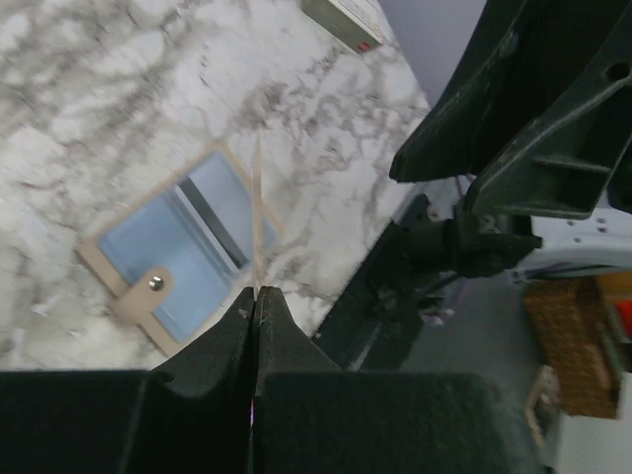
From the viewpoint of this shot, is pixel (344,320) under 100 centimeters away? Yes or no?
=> Yes
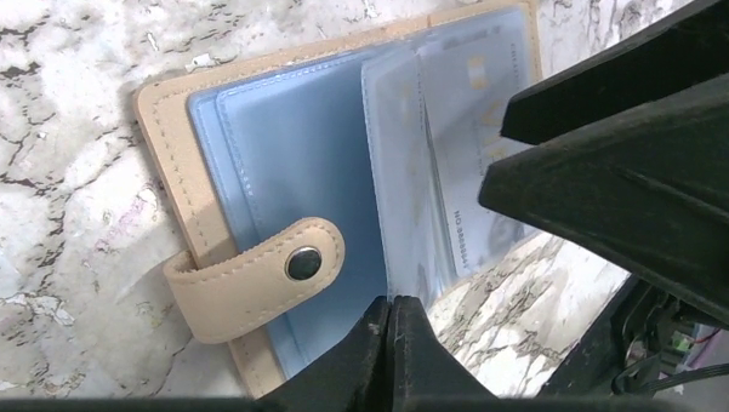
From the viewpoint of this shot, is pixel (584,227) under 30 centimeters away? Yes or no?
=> Yes
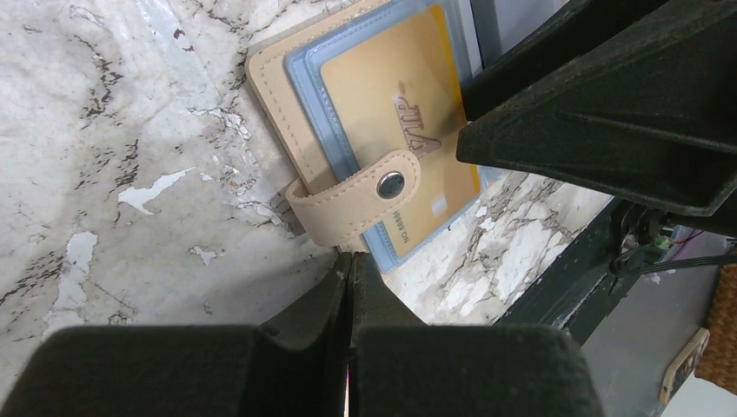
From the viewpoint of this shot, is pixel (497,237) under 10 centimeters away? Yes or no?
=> No
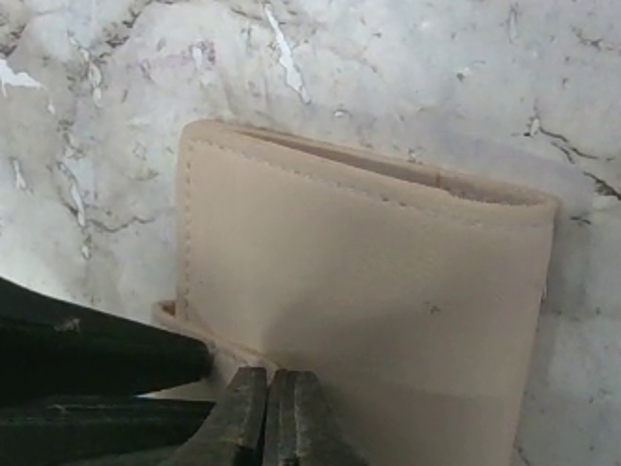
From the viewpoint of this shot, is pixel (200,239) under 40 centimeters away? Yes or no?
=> Yes
